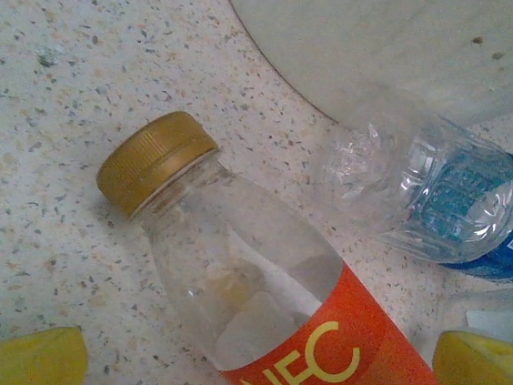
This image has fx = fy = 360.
State the lateral offset of the bin located at (399, 46) with respect to the gripper tips.
[A] 5.3 cm to the right
[B] 5.3 cm to the left
[A]
The blue-label bottle located at (472, 209) is on the left or the right of the end effector?
[A] right
[B] left
[A]
Estimate how much forward motion is left before the fingertips draw even with the bin located at (399, 46).
[A] 8.3 cm
[B] 17.7 cm
[A]
Along the hand's own axes, what displacement gets it to the orange-label bottle located at (326, 364) (cm)?
2.0 cm to the right, 1.1 cm down, 0.4 cm forward
